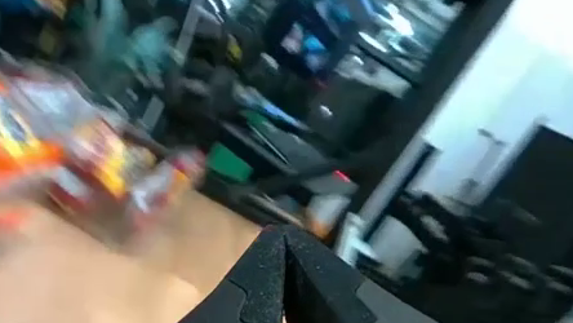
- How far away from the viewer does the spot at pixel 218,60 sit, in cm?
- 60.0 centimeters.
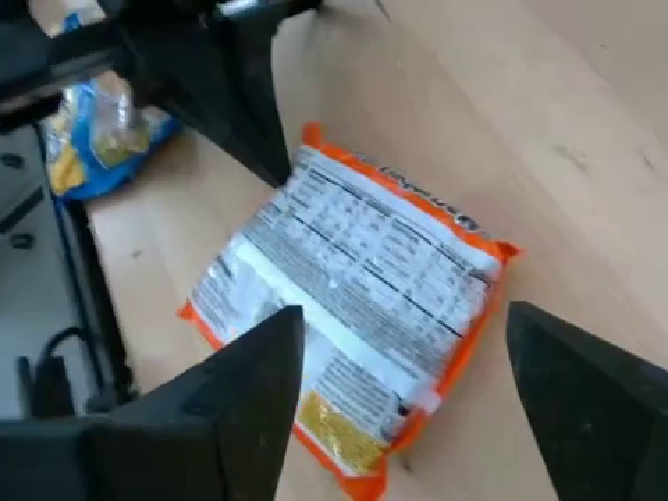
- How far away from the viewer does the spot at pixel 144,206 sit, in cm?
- 29.1 centimeters.
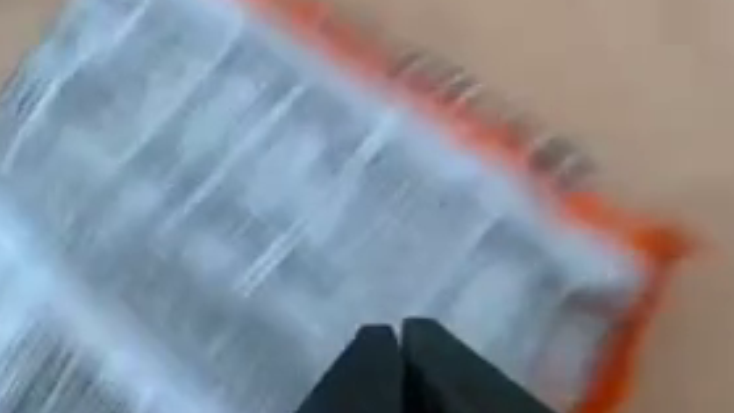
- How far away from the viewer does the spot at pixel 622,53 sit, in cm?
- 15.6 centimeters.
